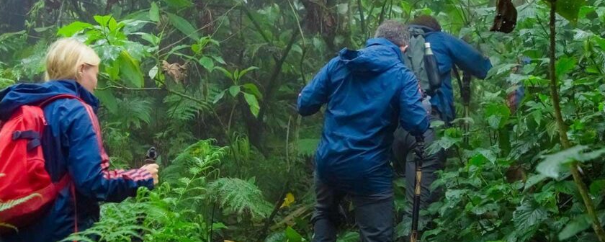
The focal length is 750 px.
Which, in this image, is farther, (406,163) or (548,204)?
(406,163)

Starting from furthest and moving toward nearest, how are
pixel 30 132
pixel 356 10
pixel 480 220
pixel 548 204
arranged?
pixel 356 10 → pixel 480 220 → pixel 548 204 → pixel 30 132

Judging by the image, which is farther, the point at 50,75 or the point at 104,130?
the point at 104,130

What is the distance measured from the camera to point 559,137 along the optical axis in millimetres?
3954

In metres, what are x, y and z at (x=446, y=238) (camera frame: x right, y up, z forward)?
(0.94, -0.77, 4.89)

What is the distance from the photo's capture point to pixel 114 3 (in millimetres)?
7655

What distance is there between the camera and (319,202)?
5608 mm

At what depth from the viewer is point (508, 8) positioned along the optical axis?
2794 mm

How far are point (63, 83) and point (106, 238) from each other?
907mm

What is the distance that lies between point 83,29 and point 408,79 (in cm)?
237

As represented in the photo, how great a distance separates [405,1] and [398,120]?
231 centimetres

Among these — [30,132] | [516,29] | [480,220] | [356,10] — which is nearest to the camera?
[30,132]

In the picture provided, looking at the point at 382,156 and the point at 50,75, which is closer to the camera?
the point at 50,75

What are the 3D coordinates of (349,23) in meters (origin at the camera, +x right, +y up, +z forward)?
(0.47, 0.97, 7.49)

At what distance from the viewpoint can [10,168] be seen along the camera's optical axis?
3.17 m

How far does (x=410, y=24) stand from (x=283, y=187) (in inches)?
76.9

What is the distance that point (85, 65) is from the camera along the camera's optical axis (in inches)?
146

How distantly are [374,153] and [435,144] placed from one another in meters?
0.46

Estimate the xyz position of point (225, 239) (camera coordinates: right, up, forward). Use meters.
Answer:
(-0.68, -1.04, 6.58)

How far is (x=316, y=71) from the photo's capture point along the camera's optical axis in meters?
7.84

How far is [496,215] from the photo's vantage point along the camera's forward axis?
468 centimetres

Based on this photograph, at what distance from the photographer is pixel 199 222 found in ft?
16.4

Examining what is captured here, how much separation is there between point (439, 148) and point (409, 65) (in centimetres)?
155
